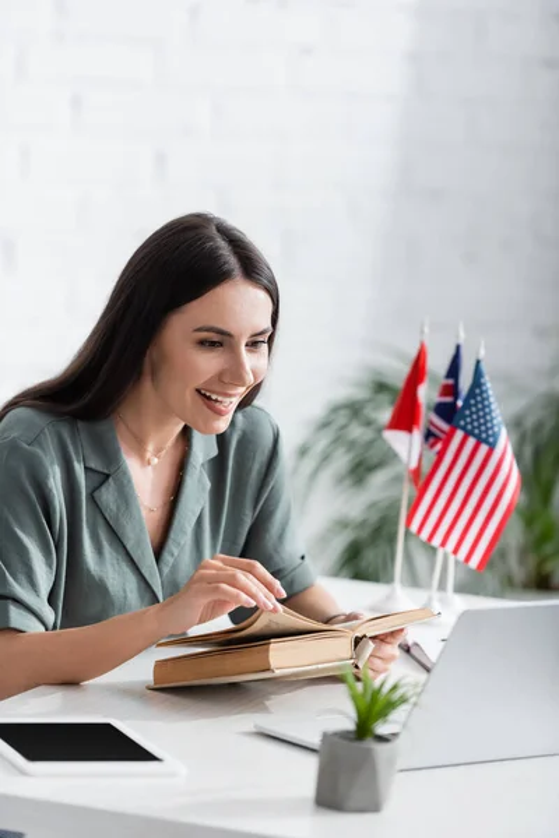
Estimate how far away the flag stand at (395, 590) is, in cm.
262.9
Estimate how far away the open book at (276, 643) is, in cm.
209.1
